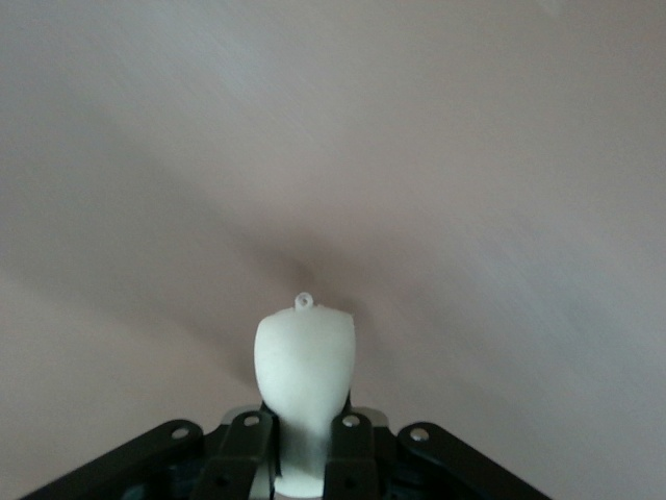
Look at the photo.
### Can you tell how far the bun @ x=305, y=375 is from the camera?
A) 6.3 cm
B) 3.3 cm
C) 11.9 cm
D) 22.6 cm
C

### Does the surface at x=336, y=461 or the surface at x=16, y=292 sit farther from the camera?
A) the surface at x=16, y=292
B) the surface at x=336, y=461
A

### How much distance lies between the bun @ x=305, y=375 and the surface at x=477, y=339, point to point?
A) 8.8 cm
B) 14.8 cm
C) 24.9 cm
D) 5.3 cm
A

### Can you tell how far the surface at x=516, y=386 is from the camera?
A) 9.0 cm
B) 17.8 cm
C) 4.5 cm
B

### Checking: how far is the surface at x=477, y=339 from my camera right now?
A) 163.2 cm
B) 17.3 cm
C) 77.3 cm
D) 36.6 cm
B

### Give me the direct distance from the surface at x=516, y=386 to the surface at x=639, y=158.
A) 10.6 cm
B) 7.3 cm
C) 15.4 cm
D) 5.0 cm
A

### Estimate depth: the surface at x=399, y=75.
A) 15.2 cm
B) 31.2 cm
A

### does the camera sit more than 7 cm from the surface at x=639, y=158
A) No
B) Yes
B

